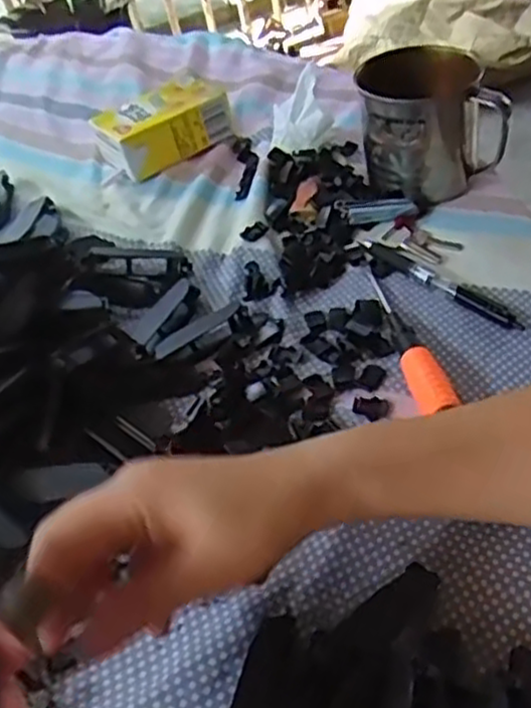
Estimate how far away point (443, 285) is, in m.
0.491
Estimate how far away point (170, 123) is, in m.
0.629
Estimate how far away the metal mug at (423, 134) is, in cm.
55.8
